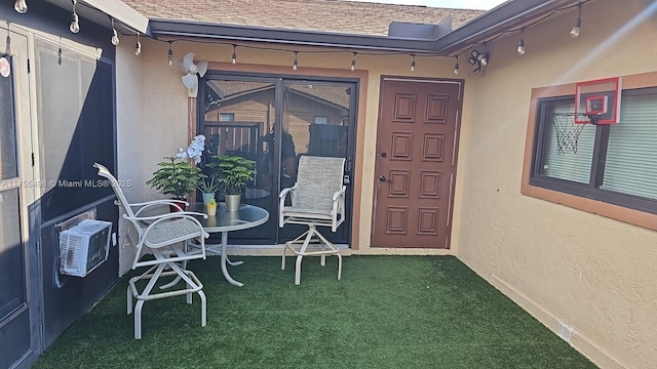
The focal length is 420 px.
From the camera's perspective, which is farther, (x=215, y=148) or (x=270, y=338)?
(x=215, y=148)

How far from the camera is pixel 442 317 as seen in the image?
10.8ft

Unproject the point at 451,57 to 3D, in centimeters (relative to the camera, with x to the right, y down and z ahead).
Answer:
(138, -143, 468)

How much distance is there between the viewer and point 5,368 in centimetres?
221

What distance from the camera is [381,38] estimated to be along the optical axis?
4023mm

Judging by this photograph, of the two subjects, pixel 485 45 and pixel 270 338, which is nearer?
pixel 270 338

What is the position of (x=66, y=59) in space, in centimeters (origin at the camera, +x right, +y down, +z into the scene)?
(-177, -84, 281)

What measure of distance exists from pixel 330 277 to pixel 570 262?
2.08 metres

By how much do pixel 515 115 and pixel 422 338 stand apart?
7.28 ft

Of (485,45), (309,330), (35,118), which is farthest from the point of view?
(485,45)

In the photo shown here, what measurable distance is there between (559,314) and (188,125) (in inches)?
152

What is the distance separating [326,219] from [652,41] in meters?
2.79

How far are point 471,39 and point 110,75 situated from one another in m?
3.10

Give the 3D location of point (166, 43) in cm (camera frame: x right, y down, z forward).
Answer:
(-169, -147, 434)

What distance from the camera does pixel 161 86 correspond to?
439 cm

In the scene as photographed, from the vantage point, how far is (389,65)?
4.62 metres

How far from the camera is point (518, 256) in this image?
146 inches

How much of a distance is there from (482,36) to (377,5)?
2.68 m

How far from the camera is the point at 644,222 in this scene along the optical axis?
246cm

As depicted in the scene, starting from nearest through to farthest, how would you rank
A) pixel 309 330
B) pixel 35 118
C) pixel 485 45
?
pixel 35 118, pixel 309 330, pixel 485 45

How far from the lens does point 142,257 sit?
14.7 ft

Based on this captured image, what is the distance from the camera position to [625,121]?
2.70m
